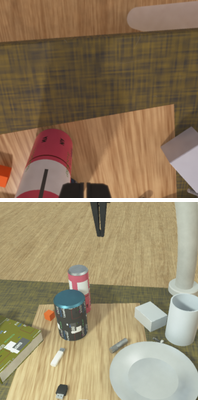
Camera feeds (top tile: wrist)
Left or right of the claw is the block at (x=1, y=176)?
Left.

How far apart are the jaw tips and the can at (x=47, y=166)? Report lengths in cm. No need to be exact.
Around 13 cm.

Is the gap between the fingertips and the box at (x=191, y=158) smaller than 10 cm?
No.

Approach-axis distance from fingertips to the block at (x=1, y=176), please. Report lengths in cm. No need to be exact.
Around 16 cm.

